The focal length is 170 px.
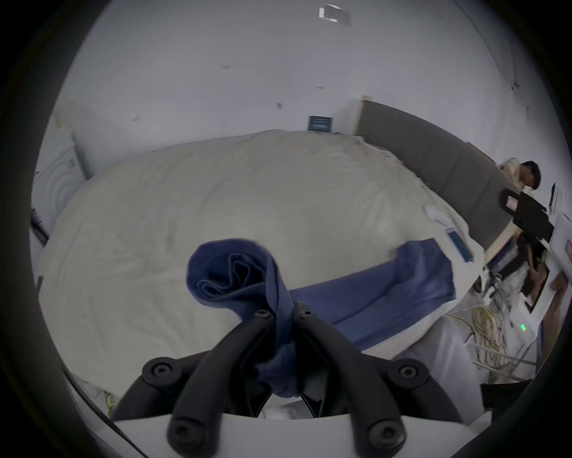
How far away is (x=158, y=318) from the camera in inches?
8.68

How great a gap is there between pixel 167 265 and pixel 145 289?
73 mm

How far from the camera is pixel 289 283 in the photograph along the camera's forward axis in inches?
12.05

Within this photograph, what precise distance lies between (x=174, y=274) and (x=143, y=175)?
602 millimetres

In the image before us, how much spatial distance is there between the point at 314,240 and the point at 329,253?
1.76 inches

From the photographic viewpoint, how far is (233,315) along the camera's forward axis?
0.828ft

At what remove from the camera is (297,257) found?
0.35m

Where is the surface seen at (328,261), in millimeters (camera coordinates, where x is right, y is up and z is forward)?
(89, -66, 345)

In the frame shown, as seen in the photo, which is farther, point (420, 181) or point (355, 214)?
point (420, 181)

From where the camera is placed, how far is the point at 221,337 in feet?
0.73

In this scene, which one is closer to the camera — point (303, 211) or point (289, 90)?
point (303, 211)

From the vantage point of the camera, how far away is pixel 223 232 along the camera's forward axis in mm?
372

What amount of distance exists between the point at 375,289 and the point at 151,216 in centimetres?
58.5

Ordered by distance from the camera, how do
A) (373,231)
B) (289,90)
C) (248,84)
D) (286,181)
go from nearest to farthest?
1. (373,231)
2. (286,181)
3. (248,84)
4. (289,90)

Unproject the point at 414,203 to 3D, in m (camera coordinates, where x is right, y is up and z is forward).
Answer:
(0.474, 0.096, 0.503)

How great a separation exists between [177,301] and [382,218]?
1.797ft

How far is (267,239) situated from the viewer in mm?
371

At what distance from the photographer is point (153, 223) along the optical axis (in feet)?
1.21

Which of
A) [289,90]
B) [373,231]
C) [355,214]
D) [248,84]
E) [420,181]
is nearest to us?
[373,231]

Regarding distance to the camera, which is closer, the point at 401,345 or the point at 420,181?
the point at 401,345

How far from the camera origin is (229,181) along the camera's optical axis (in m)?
0.52

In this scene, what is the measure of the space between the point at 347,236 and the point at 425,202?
439 mm

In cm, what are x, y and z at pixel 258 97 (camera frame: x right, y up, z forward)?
(-17.6, 82.4, 83.7)
